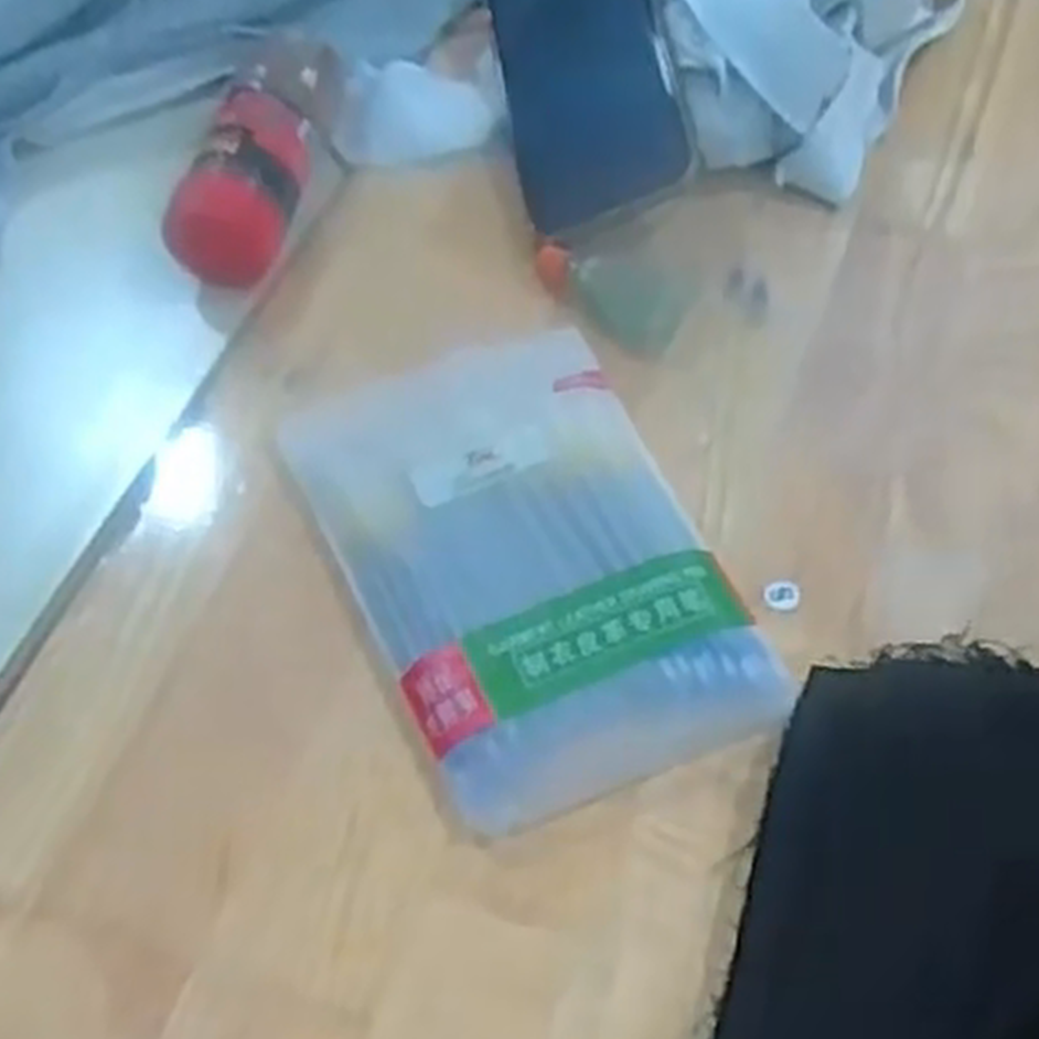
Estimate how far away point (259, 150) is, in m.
0.54
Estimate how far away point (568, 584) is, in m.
0.47
